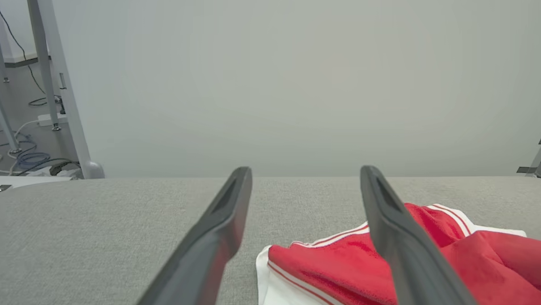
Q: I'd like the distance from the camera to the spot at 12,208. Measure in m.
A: Somewhere near 0.384 meters.
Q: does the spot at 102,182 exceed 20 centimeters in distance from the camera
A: Yes
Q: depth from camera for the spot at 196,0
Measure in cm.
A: It's about 54.5 centimeters away.
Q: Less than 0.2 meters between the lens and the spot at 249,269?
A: No
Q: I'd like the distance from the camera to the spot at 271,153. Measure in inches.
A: I'd estimate 27.6 inches.
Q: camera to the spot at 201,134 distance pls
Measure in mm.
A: It's about 678 millimeters away.
